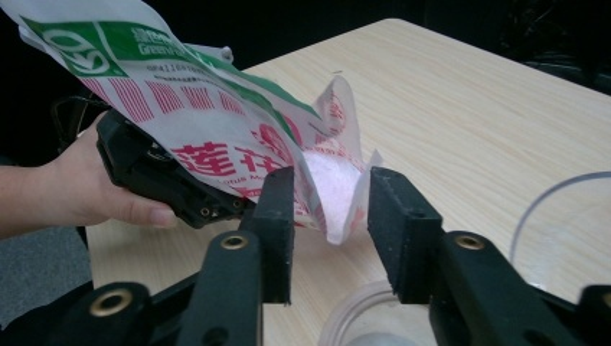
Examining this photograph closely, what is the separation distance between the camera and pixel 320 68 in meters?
0.503

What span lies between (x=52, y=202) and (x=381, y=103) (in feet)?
1.195

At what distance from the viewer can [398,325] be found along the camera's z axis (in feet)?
0.495

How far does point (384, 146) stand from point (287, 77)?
215 millimetres

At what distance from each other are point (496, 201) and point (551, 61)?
1.740 meters

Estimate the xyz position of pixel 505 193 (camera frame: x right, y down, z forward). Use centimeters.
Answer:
(19.2, 2.0, 29.9)

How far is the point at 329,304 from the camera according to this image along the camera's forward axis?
9.51 inches

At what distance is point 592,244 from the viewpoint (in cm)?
25.7

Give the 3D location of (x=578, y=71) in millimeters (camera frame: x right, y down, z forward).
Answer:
(1283, -475, 1459)

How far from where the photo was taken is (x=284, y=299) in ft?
0.249

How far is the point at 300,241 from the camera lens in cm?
28.3

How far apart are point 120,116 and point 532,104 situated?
1.473ft

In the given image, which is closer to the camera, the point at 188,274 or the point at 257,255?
the point at 257,255

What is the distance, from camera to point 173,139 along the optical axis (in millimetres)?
144

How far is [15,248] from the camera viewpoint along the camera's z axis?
1135mm

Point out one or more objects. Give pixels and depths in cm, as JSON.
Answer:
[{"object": "bag", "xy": [216, 136], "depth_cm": 14.7}]

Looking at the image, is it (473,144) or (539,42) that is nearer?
(473,144)

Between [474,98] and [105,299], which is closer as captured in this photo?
[105,299]
